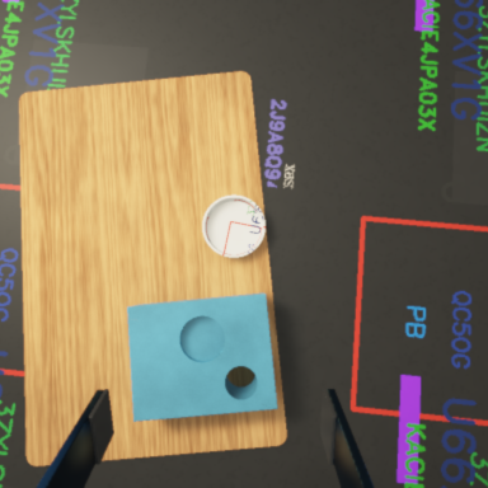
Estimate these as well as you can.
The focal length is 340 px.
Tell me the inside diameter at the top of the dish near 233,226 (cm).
5 centimetres
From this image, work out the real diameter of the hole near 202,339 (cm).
4 centimetres
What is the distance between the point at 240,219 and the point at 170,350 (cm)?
12 centimetres
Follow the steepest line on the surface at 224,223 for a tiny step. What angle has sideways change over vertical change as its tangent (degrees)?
90°
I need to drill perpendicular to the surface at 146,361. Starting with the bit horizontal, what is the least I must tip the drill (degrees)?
90°
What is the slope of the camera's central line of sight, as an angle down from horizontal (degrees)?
84°
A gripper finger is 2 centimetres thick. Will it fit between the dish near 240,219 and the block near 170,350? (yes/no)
yes
